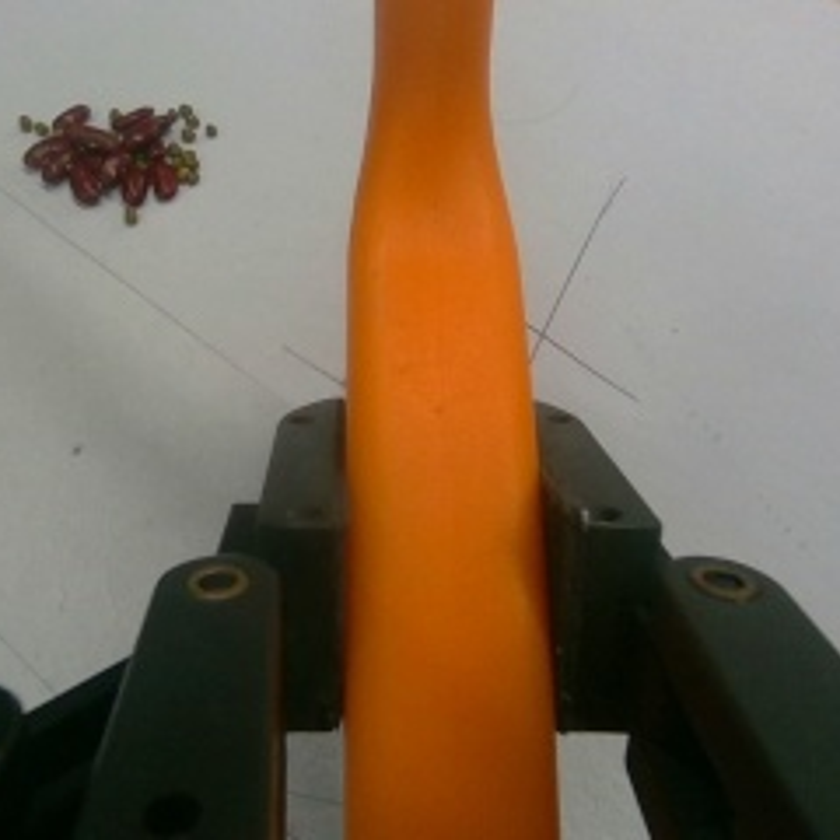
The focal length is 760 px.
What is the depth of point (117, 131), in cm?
26.4
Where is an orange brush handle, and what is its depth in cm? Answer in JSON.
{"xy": [432, 351], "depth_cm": 9.3}
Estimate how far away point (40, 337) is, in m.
0.222
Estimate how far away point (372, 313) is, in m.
0.096
